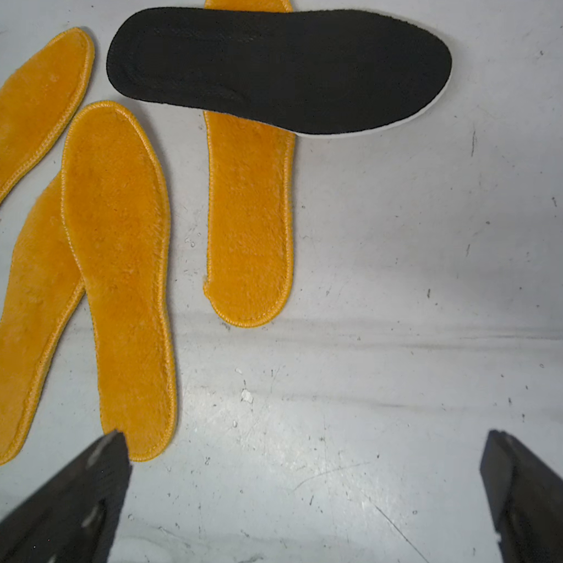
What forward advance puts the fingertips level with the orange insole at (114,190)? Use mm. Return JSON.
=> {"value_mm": 194}
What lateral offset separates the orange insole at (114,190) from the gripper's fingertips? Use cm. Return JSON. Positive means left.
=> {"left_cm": 14.3}
